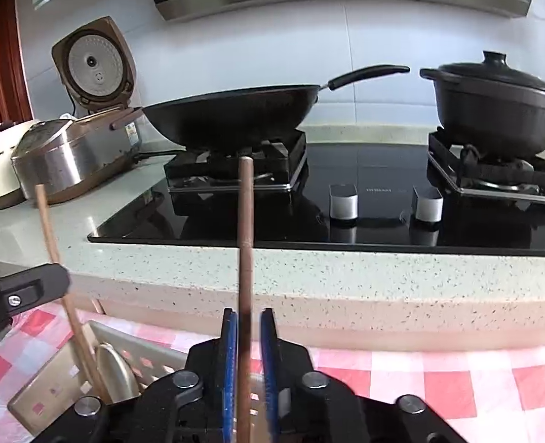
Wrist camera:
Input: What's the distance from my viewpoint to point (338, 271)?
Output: 11.4 inches
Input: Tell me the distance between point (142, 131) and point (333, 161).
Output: 23.9 inches
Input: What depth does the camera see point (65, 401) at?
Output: 5.4 inches
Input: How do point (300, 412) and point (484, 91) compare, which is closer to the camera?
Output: point (300, 412)
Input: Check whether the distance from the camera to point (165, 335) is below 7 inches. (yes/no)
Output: no
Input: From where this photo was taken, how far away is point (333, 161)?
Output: 23.2 inches
